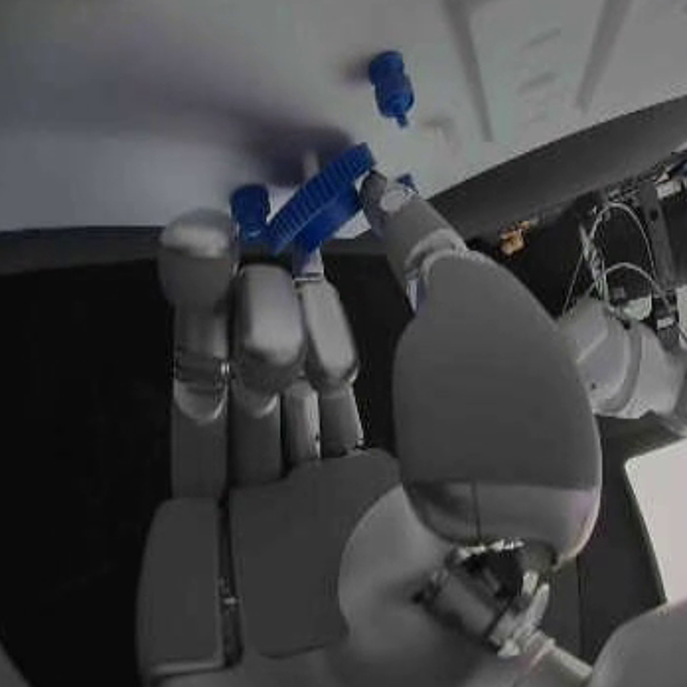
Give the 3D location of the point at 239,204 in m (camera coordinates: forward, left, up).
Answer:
(0.126, 0.055, 0.056)

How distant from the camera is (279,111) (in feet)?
0.279

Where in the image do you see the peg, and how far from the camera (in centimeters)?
[389, 81], 7.0 centimeters

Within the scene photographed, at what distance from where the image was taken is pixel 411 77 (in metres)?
0.081

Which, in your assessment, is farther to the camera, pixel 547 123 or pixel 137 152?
pixel 547 123

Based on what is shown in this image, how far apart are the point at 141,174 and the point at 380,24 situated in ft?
0.343

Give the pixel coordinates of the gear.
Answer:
[320, 202]

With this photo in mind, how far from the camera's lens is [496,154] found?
0.528 ft

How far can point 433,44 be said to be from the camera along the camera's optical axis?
6.5 centimetres

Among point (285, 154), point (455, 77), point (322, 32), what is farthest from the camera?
point (285, 154)

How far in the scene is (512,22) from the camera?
0.164 ft

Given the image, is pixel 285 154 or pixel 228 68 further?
pixel 285 154

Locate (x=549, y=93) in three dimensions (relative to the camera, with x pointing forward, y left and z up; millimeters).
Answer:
(85, -104, 99)

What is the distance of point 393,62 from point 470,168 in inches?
5.75

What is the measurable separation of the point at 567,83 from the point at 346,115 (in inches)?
4.56

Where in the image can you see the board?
[135, 46]

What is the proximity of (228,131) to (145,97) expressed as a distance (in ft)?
0.115

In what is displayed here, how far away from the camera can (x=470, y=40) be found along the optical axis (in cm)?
5.9

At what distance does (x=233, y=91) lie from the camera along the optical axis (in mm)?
69

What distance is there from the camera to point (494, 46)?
5.9 centimetres
